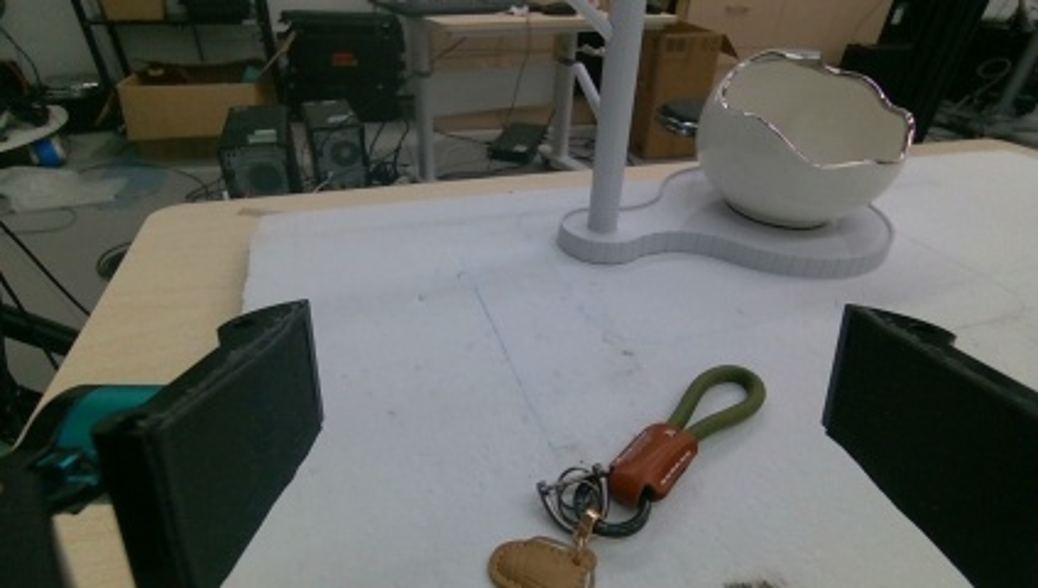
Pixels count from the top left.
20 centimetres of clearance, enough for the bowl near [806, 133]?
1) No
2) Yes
2
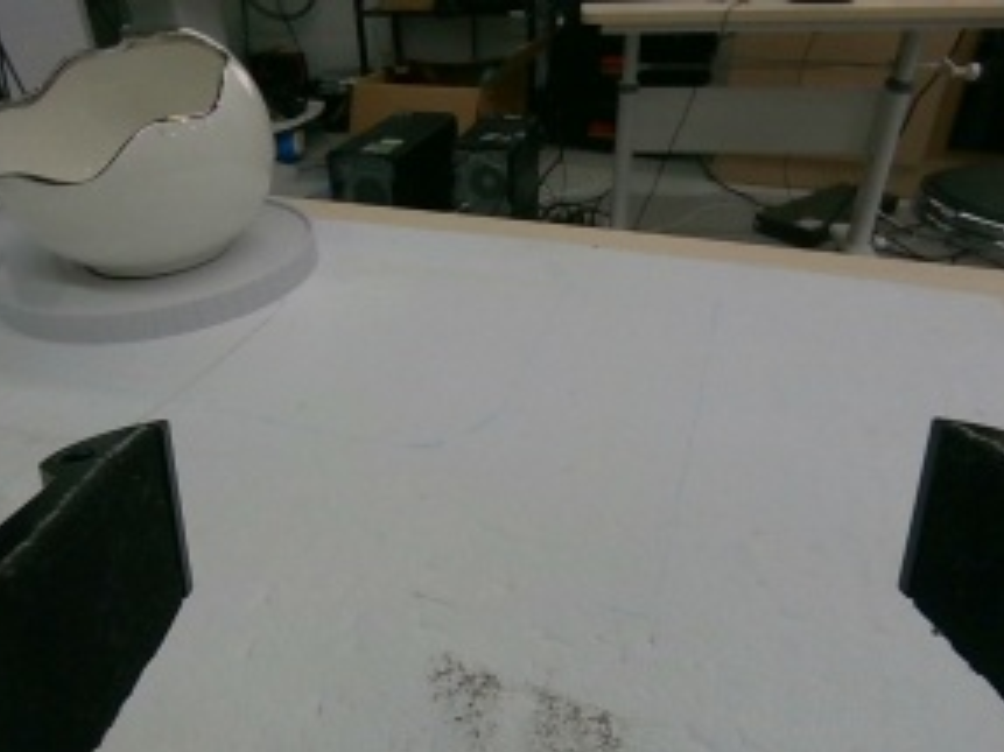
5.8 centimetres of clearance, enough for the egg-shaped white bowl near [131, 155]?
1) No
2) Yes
1
